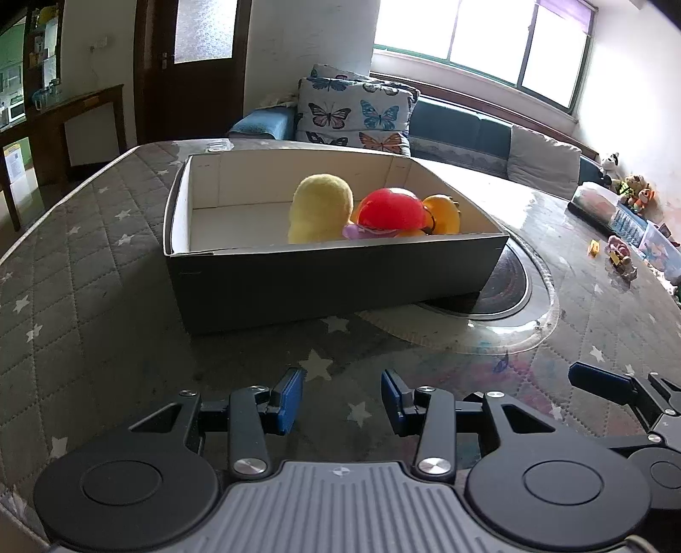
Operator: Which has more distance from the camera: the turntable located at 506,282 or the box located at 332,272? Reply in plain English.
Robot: Probably the turntable.
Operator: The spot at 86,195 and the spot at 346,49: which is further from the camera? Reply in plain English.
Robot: The spot at 346,49 is the farther one.
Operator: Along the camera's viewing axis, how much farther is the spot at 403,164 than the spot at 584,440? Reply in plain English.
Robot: The spot at 403,164 is farther by 324 mm.
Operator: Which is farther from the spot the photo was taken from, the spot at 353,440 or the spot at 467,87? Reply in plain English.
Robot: I think the spot at 467,87.
